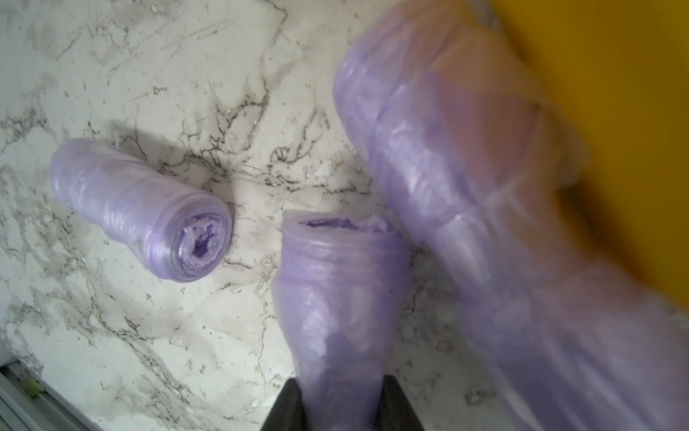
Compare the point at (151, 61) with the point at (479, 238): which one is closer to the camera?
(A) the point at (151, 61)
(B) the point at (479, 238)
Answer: B
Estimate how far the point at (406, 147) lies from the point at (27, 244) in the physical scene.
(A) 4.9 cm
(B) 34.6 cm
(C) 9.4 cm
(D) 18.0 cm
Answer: B
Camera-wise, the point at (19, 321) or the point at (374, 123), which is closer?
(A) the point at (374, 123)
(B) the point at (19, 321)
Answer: A
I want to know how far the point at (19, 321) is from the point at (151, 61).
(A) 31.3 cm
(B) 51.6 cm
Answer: A
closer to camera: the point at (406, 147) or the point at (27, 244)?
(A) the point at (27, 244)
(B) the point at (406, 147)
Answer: B
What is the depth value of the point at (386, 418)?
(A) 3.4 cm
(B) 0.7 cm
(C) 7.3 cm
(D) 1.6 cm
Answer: C
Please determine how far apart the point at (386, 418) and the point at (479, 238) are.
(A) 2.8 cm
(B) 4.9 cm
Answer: B
